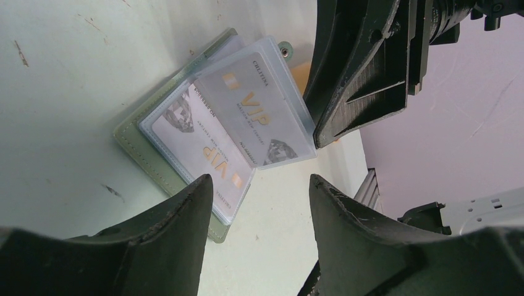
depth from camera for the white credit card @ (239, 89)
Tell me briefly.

It's roughly 0.176 m from the lens.

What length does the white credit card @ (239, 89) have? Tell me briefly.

I'd guess 0.082 m.

